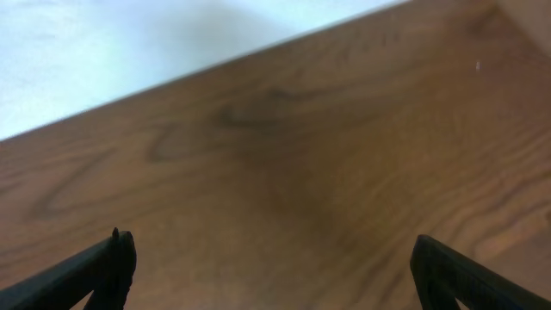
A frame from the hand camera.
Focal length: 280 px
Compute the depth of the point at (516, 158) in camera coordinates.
I'd estimate 0.336 m.

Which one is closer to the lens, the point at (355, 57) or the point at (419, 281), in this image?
Going with the point at (419, 281).

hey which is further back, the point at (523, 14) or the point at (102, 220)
It's the point at (523, 14).

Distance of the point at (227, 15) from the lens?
0.334 m from the camera.

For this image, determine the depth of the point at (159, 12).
Its depth is about 0.312 m.

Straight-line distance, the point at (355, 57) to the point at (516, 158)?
Roughly 0.236 m in a straight line.

